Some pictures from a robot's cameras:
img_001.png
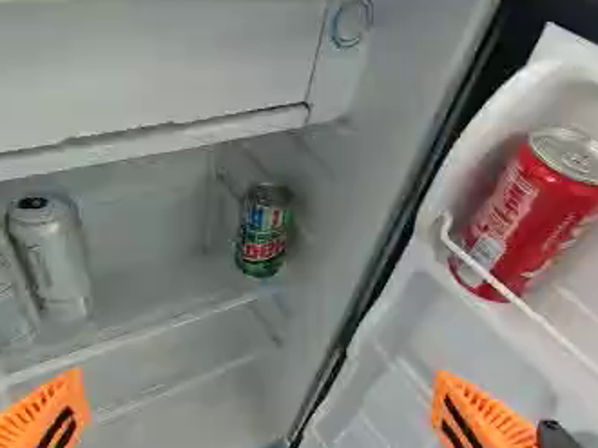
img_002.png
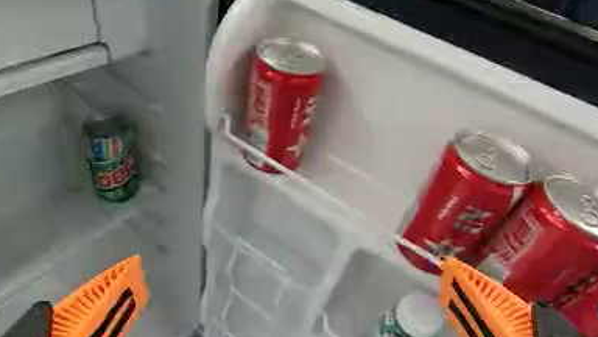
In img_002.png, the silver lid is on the right.
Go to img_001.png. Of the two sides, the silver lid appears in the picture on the right.
